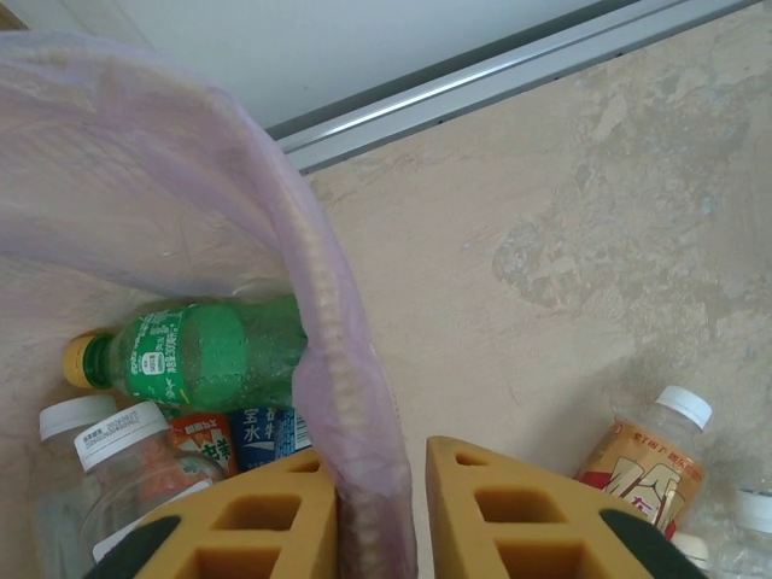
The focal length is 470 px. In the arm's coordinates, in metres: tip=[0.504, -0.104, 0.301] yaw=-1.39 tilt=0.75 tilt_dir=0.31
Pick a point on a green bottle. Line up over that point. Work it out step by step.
Green bottle: at (205, 356)
Spot straight below the gripper: (385, 458)
Error right in the image ≈ -0.103 m
Error up in the image ≈ 0.039 m
Image right, in the arm's axes = (cos(yaw), sin(yaw)) = (cos(-1.39), sin(-1.39)) = (0.180, -0.984)
Image up, in the arm's axes = (-sin(yaw), cos(yaw)) = (0.984, 0.180)
Move = error right × image right + error up × image up = -0.103 × (0.180, -0.984) + 0.039 × (0.984, 0.180) = (0.020, 0.108) m
New position = tip + move = (0.504, -0.104) + (0.020, 0.108) = (0.524, 0.004) m
Distance to move = √(0.020² + 0.108²) = 0.110 m
Lined up already (within 0.02 m)? 0.110 ≥ 0.02, so no
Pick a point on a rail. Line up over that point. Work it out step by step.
Rail: at (507, 85)
Spot straight below the gripper: (385, 458)
Error right in the image ≈ 0.079 m
Error up in the image ≈ 0.306 m
Image right, in the arm's axes = (cos(yaw), sin(yaw)) = (cos(-1.39), sin(-1.39)) = (0.180, -0.984)
Image up, in the arm's axes = (-sin(yaw), cos(yaw)) = (0.984, 0.180)
Move = error right × image right + error up × image up = 0.079 × (0.180, -0.984) + 0.306 × (0.984, 0.180) = (0.315, -0.023) m
New position = tip + move = (0.504, -0.104) + (0.315, -0.023) = (0.819, -0.127) m
Distance to move = √(0.315² + (-0.023)²) = 0.316 m
Lined up already (within 0.02 m)? 0.316 ≥ 0.02, so no
